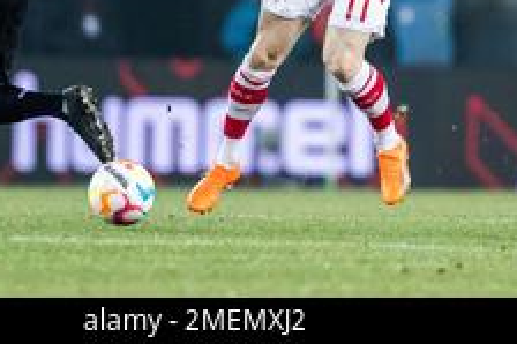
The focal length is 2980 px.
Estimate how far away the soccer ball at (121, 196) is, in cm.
1254.7
